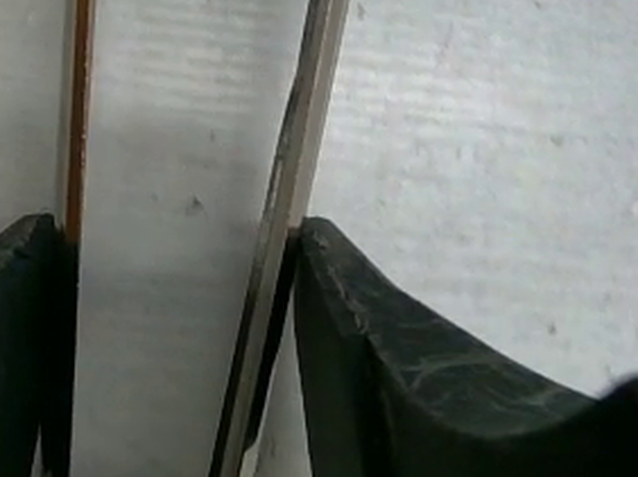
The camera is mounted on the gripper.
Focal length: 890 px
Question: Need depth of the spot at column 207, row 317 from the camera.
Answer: 15.8 cm.

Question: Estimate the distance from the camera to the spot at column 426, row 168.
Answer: 16.3 cm.

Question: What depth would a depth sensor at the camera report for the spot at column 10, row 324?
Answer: 11.8 cm.

